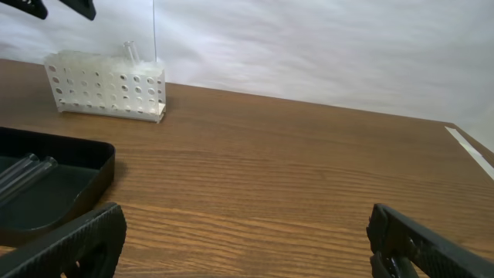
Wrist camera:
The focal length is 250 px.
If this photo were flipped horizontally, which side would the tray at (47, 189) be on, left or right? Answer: right
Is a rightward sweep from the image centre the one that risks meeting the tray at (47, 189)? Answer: no
